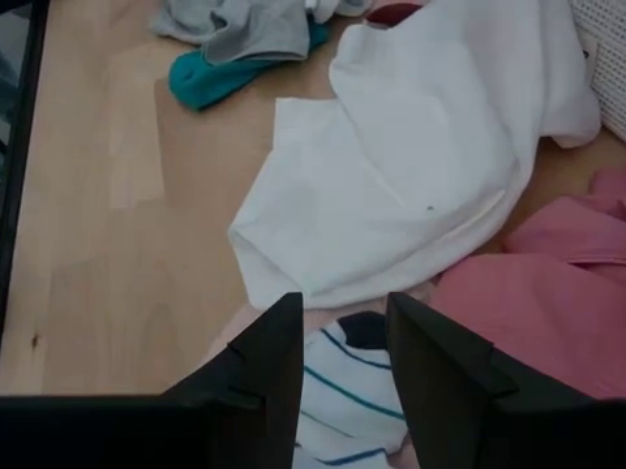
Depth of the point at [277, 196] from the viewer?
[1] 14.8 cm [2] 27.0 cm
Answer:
[2]
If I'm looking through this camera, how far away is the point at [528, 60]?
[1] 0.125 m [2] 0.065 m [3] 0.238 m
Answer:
[3]
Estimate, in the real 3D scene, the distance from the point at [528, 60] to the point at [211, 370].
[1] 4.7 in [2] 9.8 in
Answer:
[2]
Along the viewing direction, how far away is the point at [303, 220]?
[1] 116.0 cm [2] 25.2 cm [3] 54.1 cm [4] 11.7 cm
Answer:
[2]
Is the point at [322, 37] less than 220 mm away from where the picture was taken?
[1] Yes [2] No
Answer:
[2]
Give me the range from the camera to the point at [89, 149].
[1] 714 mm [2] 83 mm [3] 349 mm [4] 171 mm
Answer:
[3]
